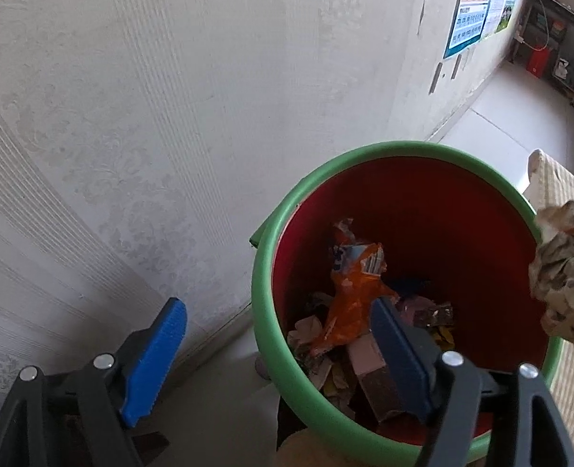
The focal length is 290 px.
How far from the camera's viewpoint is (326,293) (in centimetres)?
34.8

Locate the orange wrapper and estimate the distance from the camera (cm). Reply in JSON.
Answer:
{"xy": [352, 297], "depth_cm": 24.9}

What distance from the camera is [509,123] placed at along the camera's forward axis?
3.340 ft

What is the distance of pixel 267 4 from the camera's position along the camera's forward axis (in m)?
0.173

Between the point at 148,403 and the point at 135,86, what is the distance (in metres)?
0.177

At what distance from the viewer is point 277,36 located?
0.204 metres

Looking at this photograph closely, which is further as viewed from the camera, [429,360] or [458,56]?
[458,56]

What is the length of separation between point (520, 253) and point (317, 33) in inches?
10.92

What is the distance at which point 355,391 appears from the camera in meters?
0.284

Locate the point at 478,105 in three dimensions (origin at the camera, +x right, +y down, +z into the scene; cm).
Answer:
(91.7, -59.5, 107.0)

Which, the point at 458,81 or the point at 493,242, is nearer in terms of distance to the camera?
the point at 493,242

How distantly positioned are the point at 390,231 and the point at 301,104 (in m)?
0.165

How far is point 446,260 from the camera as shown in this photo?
288 mm

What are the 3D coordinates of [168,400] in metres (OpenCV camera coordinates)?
(-0.258, 0.370, 0.528)

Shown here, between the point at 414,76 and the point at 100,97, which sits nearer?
the point at 100,97

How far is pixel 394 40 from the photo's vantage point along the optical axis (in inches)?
12.78

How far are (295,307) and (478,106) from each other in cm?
135.2

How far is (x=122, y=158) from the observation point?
181 mm
